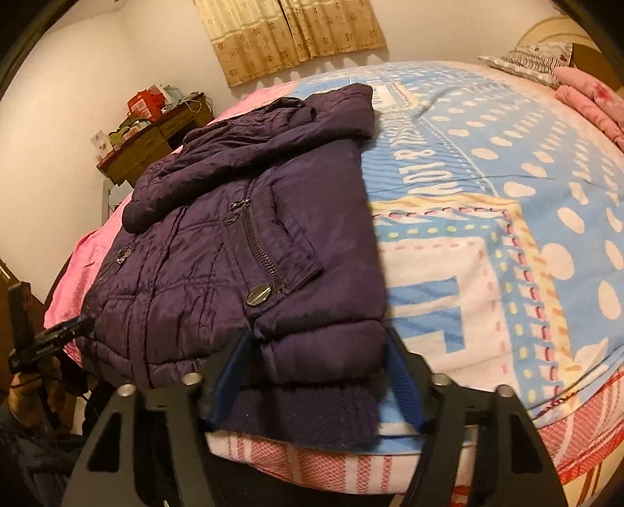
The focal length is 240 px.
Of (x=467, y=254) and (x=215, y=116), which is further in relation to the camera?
(x=215, y=116)

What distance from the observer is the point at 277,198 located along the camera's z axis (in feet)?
0.653

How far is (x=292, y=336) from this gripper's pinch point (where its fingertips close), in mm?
20

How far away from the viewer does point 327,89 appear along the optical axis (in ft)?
1.880

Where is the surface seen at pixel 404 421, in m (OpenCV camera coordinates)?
(0.041, 0.070, 0.089)

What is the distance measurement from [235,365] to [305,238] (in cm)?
9.2

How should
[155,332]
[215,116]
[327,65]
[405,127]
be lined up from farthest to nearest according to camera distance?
[215,116] → [327,65] → [405,127] → [155,332]

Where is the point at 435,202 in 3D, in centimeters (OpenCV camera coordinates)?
(9.0, -4.9, 15.7)

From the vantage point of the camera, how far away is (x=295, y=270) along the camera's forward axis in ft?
0.457

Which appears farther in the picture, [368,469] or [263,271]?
[263,271]

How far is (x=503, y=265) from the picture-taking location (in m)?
0.108

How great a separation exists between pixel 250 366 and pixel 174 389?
0.056 m

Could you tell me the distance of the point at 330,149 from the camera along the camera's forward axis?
221 millimetres

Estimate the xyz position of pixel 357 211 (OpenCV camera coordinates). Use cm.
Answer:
(3.0, -3.9, 16.0)

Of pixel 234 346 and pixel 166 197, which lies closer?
pixel 234 346

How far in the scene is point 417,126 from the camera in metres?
0.258

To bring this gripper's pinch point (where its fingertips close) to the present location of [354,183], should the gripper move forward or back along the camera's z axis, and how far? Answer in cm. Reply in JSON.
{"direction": "forward", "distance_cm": 5.2}

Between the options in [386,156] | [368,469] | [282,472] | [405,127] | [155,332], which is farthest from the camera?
[405,127]

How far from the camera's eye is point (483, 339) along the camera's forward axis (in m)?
0.094

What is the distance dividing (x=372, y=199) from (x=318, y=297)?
10.3 cm

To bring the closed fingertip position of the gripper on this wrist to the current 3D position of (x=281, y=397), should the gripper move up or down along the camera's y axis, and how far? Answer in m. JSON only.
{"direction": "down", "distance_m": 0.030}

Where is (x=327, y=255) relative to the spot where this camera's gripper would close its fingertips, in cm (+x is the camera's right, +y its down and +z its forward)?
(0.7, -4.5, 1.1)

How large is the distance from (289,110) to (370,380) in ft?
1.126

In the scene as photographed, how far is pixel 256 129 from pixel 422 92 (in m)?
0.367

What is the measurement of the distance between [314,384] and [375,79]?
80.6 centimetres

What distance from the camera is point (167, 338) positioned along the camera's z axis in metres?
0.159

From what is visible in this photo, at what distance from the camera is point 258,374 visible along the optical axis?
11.7cm
